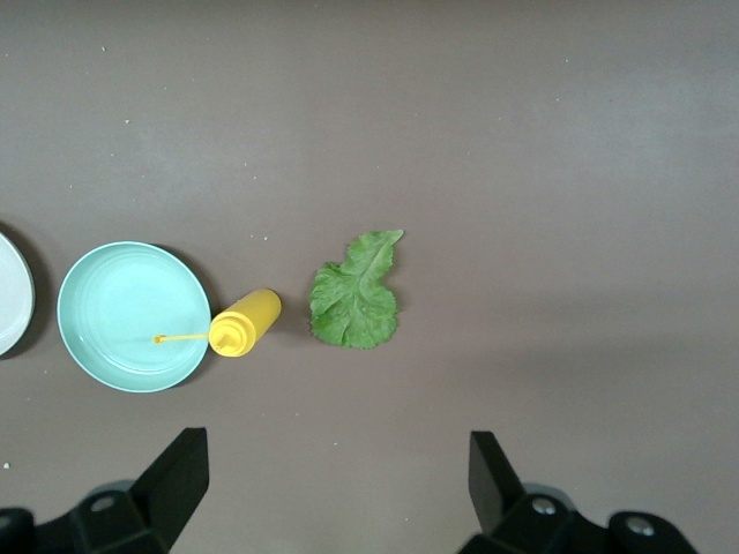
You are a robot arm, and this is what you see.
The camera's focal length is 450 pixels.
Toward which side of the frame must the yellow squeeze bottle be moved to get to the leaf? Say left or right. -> right
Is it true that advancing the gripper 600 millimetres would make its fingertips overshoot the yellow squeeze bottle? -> yes
